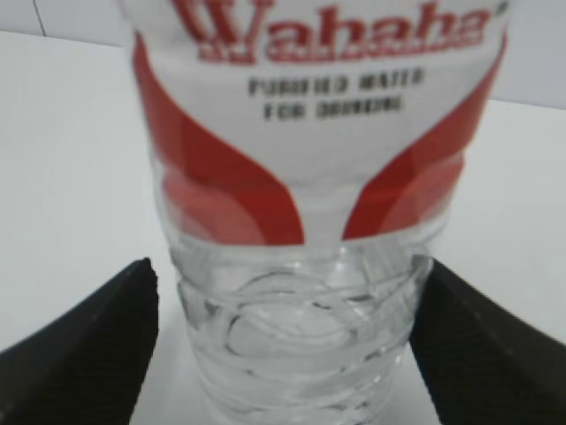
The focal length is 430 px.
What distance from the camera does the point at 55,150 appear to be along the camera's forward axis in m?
0.288

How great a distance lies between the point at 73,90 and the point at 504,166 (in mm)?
326

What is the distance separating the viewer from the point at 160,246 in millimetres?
220

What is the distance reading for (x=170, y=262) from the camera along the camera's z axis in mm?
212

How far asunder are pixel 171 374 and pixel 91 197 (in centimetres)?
12.6

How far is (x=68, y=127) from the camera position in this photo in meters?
0.312

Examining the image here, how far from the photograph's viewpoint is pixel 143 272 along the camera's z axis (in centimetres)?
11.0

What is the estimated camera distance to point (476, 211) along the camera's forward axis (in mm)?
241

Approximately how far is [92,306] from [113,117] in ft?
0.849

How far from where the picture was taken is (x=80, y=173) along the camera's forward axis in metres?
0.269

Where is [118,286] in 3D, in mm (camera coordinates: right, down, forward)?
(-38, 21, 100)

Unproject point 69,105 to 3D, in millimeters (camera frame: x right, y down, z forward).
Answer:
(-166, -70, 337)

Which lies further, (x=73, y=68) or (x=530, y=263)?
(x=73, y=68)

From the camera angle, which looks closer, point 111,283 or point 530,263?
point 111,283

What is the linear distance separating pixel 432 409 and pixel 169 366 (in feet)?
0.327

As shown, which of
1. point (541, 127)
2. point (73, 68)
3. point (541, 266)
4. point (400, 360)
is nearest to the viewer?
point (400, 360)

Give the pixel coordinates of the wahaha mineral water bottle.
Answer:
(301, 266)

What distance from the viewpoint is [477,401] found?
0.273 feet
